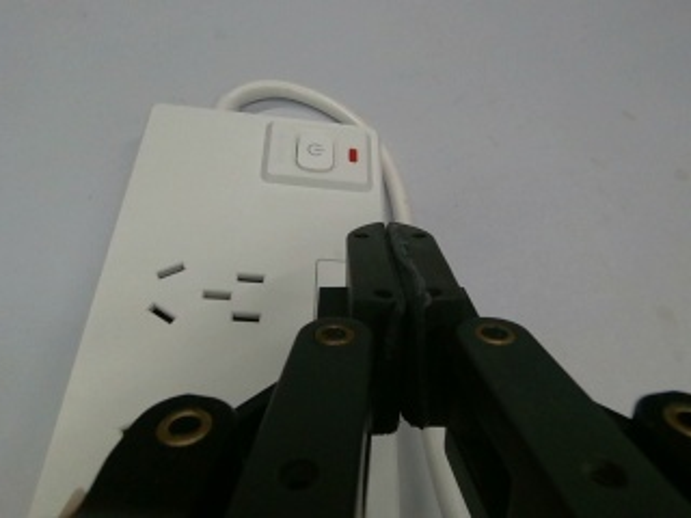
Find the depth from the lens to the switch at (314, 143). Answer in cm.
Relative to the camera, the switch at (314, 143) sits at a depth of 17 cm.
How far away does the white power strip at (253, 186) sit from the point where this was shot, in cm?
The white power strip at (253, 186) sits 16 cm from the camera.
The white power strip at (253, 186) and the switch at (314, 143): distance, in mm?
Measured point to point, the white power strip at (253, 186) and the switch at (314, 143) are 28 mm apart.
